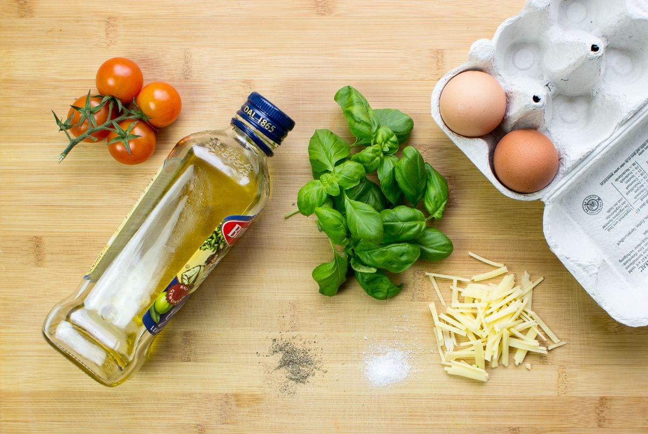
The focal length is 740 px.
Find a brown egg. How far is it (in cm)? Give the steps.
Position in the image: (525, 161)
Edges: (493, 155), (557, 167)
Apparent size = sqrt((557 - 493)**2 + (167 - 155)**2) = 65 px
True size ~ 4.3 cm
Distance = focal length * true size / apparent size = 740 * 4.3 / 65 = 49.0 cm
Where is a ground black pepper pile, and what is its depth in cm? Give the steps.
Position in the image: (294, 362)
Edges: (291, 337), (294, 392)
Apparent size = sqrt((294 - 291)**2 + (392 - 337)**2) = 55 px
True size ~ 4.1 cm
Distance = focal length * true size / apparent size = 740 * 4.1 / 55 = 55.2 cm
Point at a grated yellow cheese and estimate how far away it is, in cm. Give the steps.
Position in the image: (488, 321)
Edges: (434, 333), (537, 314)
Apparent size = sqrt((537 - 434)**2 + (333 - 314)**2) = 105 px
True size ~ 7.6 cm
Distance = focal length * true size / apparent size = 740 * 7.6 / 105 = 53.6 cm
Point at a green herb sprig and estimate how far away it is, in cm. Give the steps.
Position in the image: (371, 202)
Edges: (356, 89), (383, 298)
Apparent size = sqrt((383 - 356)**2 + (298 - 89)**2) = 211 px
True size ~ 14.6 cm
Distance = focal length * true size / apparent size = 740 * 14.6 / 211 = 51.2 cm
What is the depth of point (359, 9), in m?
0.547
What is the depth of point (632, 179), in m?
0.538
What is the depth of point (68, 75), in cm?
55.5
